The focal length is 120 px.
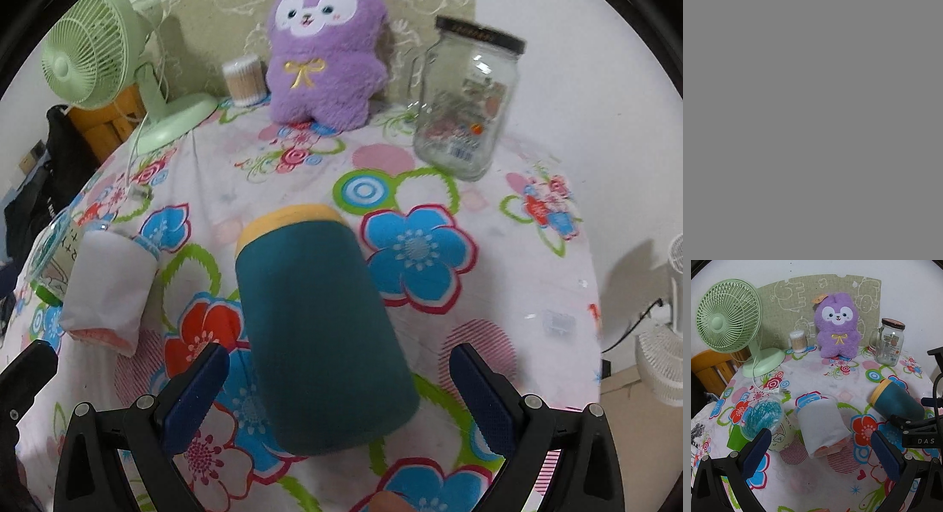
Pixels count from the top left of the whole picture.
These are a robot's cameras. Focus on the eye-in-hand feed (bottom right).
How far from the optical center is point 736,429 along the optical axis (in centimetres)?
16.4

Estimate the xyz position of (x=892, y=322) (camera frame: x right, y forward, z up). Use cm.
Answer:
(19.7, 23.9, 17.3)

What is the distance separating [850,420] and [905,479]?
0.578 ft

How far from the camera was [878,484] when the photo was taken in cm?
11.8

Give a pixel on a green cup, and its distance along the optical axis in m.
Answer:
(736, 438), 0.155 m

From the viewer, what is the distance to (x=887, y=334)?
10.65 inches

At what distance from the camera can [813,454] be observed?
0.456ft

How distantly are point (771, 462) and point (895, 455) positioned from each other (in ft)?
0.624

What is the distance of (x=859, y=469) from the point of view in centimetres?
14.4

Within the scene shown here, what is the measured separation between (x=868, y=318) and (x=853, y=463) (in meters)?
0.449

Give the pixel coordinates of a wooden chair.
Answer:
(712, 368)

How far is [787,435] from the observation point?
167 mm

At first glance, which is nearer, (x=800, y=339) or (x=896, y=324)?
(x=896, y=324)

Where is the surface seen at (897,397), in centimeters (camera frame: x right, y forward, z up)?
(14.2, 17.6, -1.9)

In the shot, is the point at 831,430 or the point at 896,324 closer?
the point at 831,430

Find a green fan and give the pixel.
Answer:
(729, 318)

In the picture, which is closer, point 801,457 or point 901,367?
point 801,457

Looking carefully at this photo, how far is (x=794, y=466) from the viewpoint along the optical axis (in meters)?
0.160

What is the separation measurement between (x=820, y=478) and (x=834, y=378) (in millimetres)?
232

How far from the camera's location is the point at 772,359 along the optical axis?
375mm

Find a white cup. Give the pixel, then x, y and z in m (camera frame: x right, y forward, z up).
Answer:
(823,425), at (0.008, 0.147, -0.050)
